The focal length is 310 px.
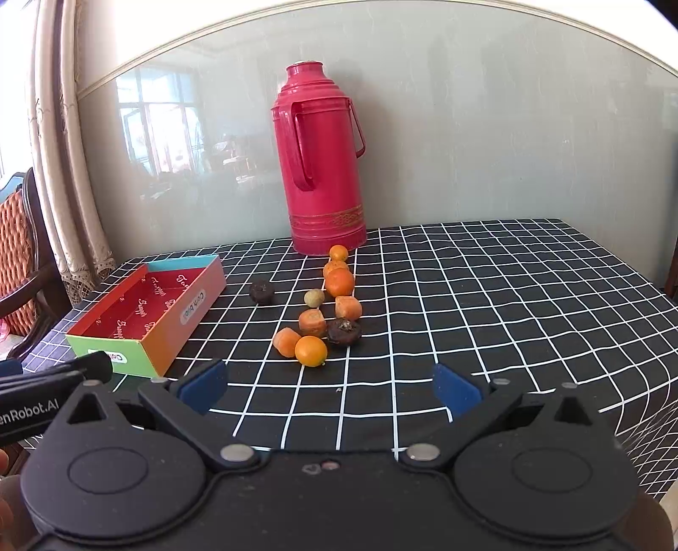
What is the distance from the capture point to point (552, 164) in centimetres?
56.5

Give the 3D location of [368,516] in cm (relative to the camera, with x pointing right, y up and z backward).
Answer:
(0.6, -3.6, -4.1)

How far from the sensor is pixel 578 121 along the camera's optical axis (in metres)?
0.500

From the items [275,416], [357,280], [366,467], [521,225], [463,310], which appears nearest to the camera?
[366,467]

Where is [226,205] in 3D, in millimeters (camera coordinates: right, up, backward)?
(-243, 193, -695)

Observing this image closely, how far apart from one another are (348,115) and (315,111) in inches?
2.71

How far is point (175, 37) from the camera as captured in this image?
503mm

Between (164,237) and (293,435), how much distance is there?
27.40 inches

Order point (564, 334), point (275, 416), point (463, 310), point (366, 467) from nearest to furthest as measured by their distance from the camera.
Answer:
point (366, 467), point (275, 416), point (564, 334), point (463, 310)

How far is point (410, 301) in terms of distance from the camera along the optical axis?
0.400m

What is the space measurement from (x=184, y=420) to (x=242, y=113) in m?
0.689

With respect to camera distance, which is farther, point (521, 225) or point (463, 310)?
point (521, 225)

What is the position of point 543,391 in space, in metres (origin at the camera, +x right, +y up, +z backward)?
(0.193, -0.094, -0.227)

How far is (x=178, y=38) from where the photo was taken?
50.5 cm

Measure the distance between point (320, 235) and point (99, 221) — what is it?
63.9 centimetres

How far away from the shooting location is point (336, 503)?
0.143 ft

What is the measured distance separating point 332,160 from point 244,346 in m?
0.333

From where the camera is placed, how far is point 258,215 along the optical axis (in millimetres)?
699

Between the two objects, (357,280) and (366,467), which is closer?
(366,467)

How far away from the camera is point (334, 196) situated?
53.0 cm

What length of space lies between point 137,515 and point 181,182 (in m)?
0.779

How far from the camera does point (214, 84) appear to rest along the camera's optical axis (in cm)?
56.5

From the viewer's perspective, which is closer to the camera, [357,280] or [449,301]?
[449,301]
